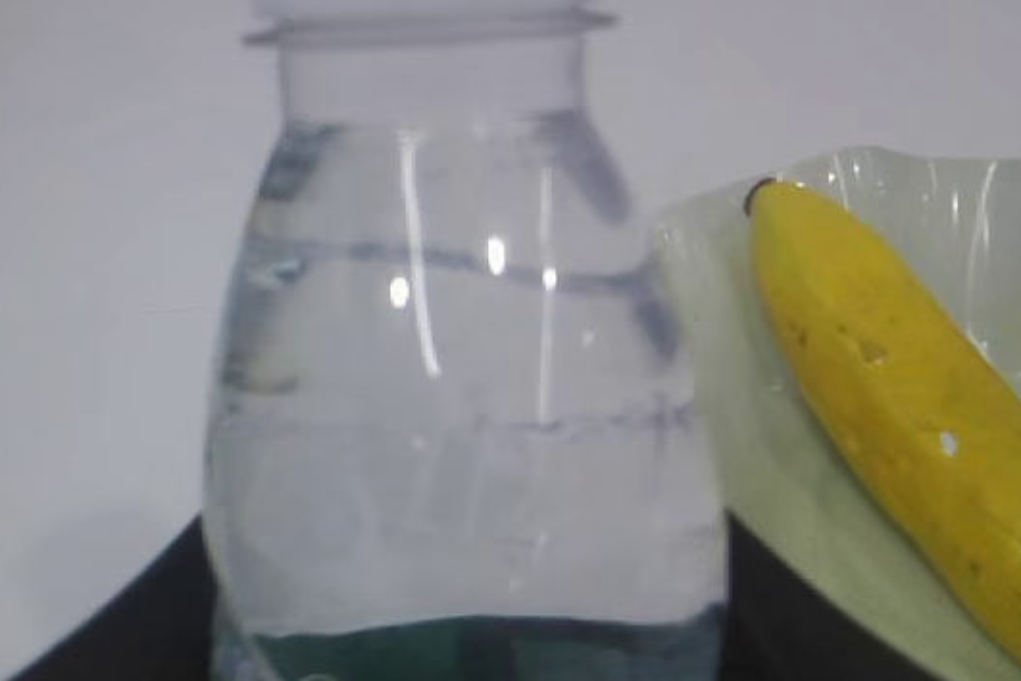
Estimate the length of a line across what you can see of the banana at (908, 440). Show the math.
Physical size ≈ 4.0 cm
Opposite edges: (862, 480), (993, 370)
Size in the image = √((993 - 862)² + (480 - 370)²) = 171 px
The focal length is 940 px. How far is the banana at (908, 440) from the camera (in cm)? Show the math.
Distance = focal length × physical size / size in the image = 940 × 4.0 / 171 = 22.0 cm
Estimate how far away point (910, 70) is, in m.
0.48
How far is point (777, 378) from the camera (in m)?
0.27
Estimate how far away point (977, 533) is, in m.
0.20
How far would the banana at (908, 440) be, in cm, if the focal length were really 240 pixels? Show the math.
Distance = focal length × physical size / size in the image = 240 × 4.0 / 171 = 5.6 cm
